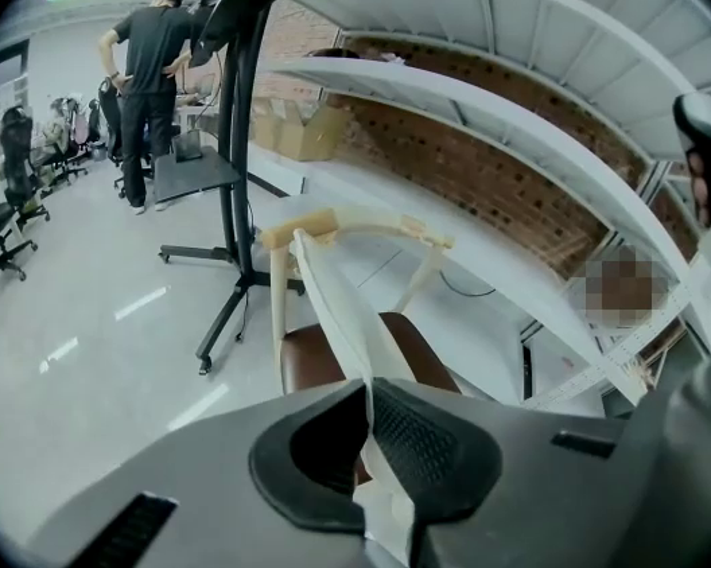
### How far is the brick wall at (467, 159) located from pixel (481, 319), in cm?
approximately 90.2 cm

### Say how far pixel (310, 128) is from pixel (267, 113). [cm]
approximately 24.6 cm

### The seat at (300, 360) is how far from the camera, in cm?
approximately 38.2 cm

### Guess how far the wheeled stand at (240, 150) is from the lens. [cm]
approximately 51.3 cm

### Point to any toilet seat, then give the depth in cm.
toilet seat not visible

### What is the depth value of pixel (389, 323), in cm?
approximately 52.9 cm

